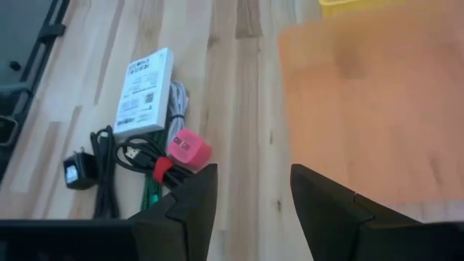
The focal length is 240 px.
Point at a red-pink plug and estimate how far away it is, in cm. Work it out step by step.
Pixel: (188, 151)
Edges: (180, 165), (199, 136)
Size in the image = sqrt((199 - 180)^2 + (165 - 136)^2) = 35 px
Physical size ≈ 3.9 cm
Depth = focal length * physical size / size in the image = 240 * 3.9 / 35 = 26.7 cm
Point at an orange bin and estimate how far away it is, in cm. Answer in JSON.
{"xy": [377, 109], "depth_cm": 26.7}
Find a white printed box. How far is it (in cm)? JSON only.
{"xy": [145, 91], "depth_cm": 31.6}
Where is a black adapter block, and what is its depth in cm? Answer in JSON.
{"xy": [75, 172], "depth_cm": 29.6}
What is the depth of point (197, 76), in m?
0.343
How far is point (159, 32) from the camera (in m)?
0.393
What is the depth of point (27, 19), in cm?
50.4
